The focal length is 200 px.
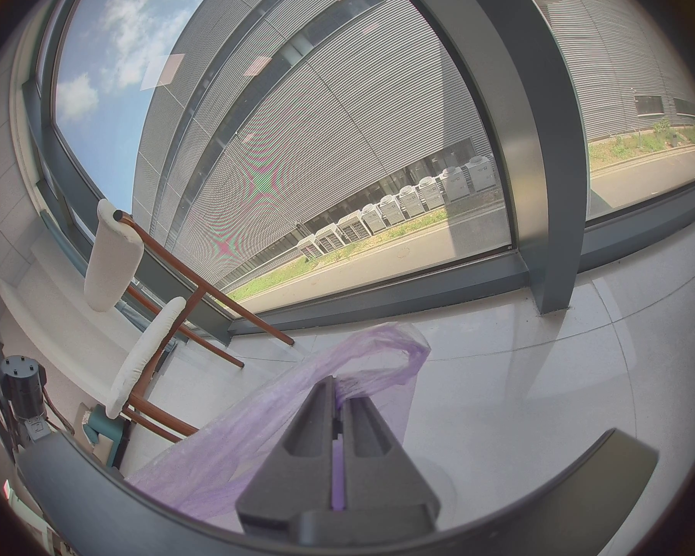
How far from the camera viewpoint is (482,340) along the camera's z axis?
1.188 ft

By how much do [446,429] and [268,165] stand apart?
65.3 centimetres

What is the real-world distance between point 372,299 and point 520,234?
15.69 inches

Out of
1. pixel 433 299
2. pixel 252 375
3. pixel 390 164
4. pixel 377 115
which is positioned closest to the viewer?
pixel 377 115

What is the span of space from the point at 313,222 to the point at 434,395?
19.26 inches

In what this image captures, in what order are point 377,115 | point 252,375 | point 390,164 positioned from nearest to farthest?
point 377,115 < point 390,164 < point 252,375

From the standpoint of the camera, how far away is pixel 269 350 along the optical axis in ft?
2.621

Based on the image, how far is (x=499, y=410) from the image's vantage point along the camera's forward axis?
10.27 inches

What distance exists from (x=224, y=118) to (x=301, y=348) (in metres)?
0.723

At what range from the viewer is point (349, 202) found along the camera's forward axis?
0.439 metres

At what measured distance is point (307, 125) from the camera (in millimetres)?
324

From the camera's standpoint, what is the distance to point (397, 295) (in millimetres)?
516

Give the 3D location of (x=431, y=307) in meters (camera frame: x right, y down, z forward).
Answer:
(0.211, 0.073, 0.481)

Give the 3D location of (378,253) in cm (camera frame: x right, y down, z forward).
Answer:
(8.4, -6.4, 53.1)

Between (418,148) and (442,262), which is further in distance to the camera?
(442,262)

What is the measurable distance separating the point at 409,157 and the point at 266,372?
2.729 feet

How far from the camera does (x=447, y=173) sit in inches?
13.26

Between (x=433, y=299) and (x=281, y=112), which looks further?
(x=433, y=299)

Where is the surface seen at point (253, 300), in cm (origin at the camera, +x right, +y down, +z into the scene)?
(-46.5, 11.2, 92.2)

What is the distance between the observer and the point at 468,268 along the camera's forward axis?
433 mm

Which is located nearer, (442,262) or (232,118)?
(232,118)

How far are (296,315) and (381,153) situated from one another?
615 millimetres

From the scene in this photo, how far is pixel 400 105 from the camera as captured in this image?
273 millimetres
